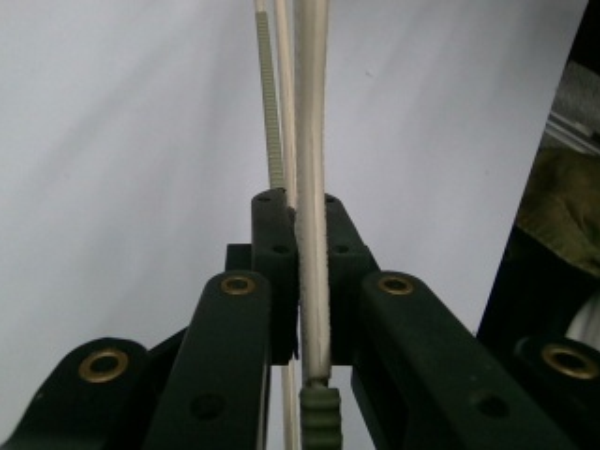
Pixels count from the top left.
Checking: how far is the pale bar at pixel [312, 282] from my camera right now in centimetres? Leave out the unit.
7.8
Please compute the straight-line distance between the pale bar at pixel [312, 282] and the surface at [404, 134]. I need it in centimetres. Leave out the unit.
20.3
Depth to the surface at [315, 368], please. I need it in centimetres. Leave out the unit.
7.6
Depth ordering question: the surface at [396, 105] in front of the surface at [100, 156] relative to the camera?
no
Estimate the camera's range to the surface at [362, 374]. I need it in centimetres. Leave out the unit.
8.1
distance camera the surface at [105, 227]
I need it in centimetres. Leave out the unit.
19.4
